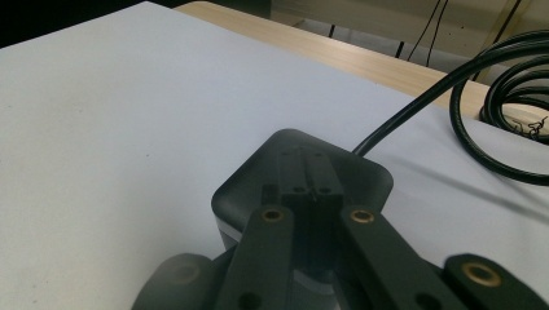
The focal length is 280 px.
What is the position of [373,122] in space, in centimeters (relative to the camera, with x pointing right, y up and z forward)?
(8.0, 2.6, 22.7)

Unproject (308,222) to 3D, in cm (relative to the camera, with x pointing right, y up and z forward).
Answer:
(1.0, -1.9, 7.7)

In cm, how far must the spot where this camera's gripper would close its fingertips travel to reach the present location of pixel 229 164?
9.6

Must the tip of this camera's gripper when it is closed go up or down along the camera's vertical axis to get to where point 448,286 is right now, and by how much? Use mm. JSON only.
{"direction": "down", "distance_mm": 19}

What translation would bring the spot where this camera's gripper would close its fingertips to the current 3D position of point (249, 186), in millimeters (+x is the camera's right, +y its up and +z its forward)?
(-19, -7, 3)

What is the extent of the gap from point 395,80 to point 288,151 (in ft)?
0.819

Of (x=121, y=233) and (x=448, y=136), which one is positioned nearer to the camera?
(x=121, y=233)

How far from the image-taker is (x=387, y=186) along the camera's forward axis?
0.381 feet

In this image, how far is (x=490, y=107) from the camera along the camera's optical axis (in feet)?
0.768

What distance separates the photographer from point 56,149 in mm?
216

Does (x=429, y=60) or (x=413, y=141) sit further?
(x=429, y=60)

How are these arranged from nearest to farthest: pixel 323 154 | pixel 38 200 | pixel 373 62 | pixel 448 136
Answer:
pixel 323 154 → pixel 38 200 → pixel 448 136 → pixel 373 62

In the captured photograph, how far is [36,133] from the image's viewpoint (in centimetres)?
23.0

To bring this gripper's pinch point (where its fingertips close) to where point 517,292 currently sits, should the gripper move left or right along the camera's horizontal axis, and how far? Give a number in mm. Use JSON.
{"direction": "right", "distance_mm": 34}

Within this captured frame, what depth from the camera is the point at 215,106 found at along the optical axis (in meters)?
0.247

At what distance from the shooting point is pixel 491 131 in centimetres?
21.8

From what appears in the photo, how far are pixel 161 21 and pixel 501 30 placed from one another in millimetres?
1189

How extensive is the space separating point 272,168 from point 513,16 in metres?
1.286

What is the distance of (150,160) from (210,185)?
0.053m

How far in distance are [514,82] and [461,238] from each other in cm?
16.7

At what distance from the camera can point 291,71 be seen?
0.284 meters

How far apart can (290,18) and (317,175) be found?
1562mm

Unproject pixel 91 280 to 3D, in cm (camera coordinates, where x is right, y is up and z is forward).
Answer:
(-9.6, -6.6, 14.6)

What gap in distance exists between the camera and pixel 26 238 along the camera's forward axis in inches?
6.48

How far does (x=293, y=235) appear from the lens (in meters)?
0.064

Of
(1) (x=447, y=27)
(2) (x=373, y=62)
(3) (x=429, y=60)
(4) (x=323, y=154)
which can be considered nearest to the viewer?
(4) (x=323, y=154)

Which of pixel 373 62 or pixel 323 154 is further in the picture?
pixel 373 62
